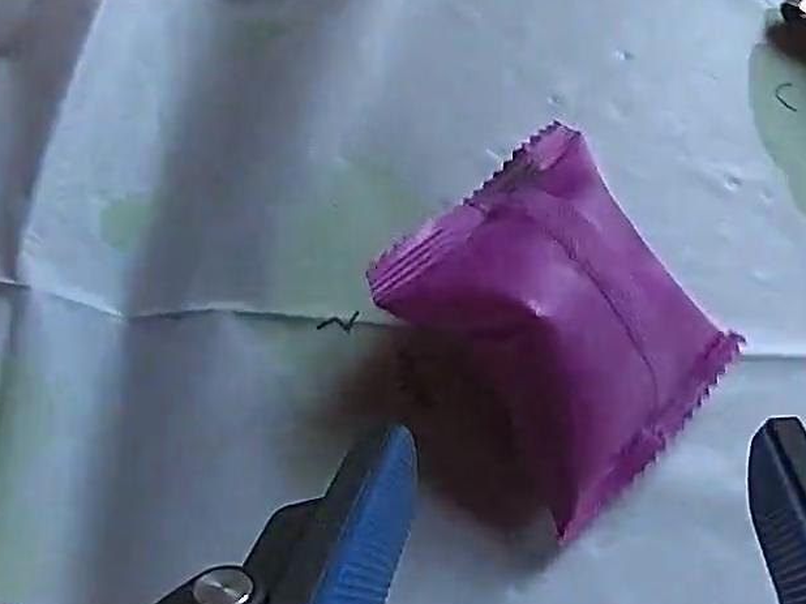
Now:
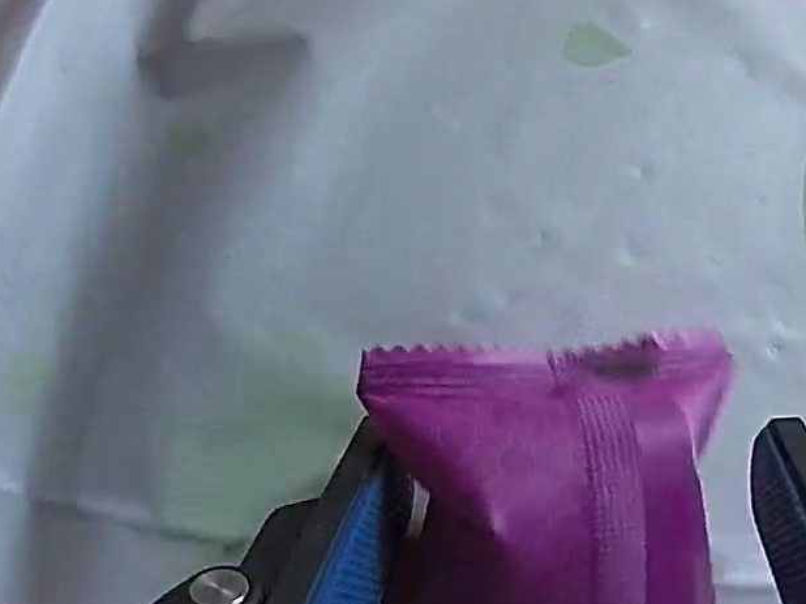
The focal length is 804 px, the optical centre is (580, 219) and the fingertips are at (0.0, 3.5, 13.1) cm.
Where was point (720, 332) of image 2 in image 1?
[688, 169]
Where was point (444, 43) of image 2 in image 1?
out of view
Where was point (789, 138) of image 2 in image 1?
[735, 37]
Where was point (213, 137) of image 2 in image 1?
[290, 26]
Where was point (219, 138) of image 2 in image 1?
[296, 27]
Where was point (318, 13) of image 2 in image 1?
out of view
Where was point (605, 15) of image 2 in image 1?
out of view
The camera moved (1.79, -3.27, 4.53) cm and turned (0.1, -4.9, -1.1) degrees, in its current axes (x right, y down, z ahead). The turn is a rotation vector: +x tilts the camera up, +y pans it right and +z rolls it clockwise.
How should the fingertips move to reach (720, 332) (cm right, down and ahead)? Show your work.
In image 1: (688, 169)
Lens distortion: small
Corrected for the turn = (688, 169) rotated by (-0.1, 4.9, 1.1) degrees = (760, 172)
Shift in y = 172 − 332 = -160 px
Pixels from centre = 172 − 219 = -47 px
Depth = (focal length × move down − pixels from centre × move ahead) ÷ shift = (804 × (-3.27) − (-47) × 4.53) ÷ (-160) = (-2629.08 − (-212.91)) ÷ (-160) = -2416.17 ÷ (-160) = 15.1 cm
Right of the camera = (x − centre x) × depth ÷ focal length = (720 − 580) × 15.1 ÷ 804 = 2.6 cm
Down from the camera = (y − centre y) × depth ÷ focal length = (332 − 219) × 15.1 ÷ 804 = 2.1 cm
From the fingertips = (right, down, depth) − fingertips = (2.6, 2.1, 15.1) − (0.0, 3.5, 13.1) = (2.6, -1.4, 2.0) cm
Is that point where the fingertips would close? no
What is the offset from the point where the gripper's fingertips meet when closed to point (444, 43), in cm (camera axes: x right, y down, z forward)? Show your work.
In image 1: out of view, so can't triangulate
Depth ≈ 16.6 cm
Right of the camera = (x − centre x) × depth ÷ focal length = (444 − 580) × 16.6 ÷ 804 = -2.8 cm
Down from the camera = (y − centre y) × depth ÷ focal length = (43 − 219) × 16.6 ÷ 804 = -3.6 cm
From the fingertips = (right, down, depth) − fingertips = (-2.8, -3.6, 16.6) − (0.0, 3.5, 13.1) = (-2.8, -7.1, 3.5) cm
Is that point where the fingertips would close? no
